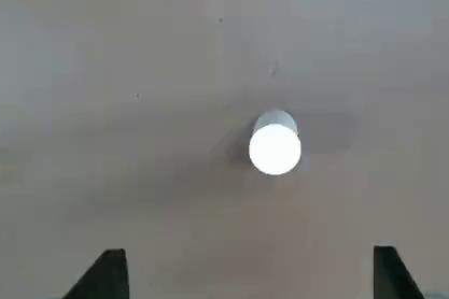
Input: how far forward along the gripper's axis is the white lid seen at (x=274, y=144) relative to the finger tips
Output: around 11.8 inches
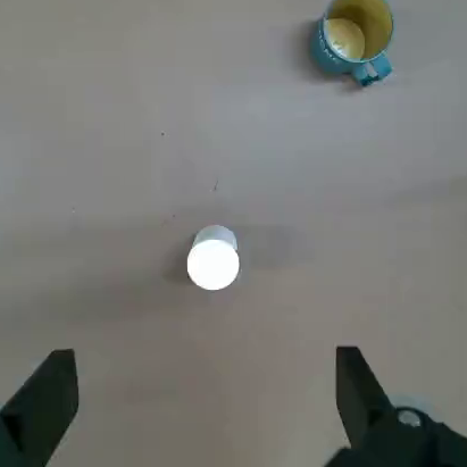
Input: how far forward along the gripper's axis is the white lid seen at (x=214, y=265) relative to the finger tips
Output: around 12.6 inches
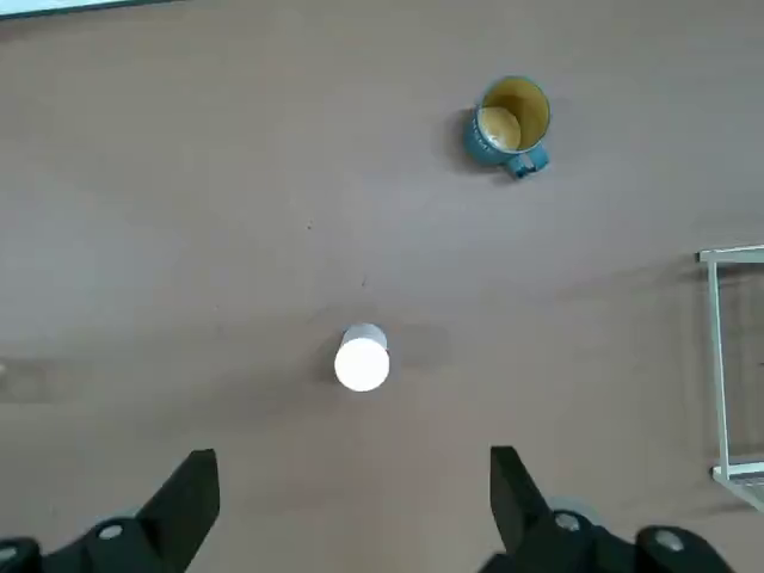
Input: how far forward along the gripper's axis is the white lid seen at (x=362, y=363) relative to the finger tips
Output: around 12.7 inches
